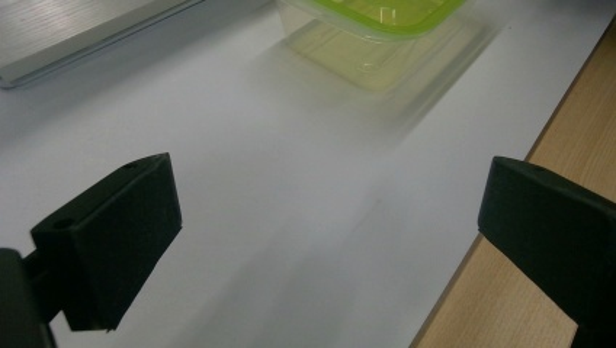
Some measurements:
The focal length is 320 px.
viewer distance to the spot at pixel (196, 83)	0.20 m.
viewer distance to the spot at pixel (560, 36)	0.24 m.
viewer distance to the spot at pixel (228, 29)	0.23 m.
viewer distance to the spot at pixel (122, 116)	0.18 m.
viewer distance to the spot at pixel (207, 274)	0.13 m.
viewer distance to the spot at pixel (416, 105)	0.19 m.
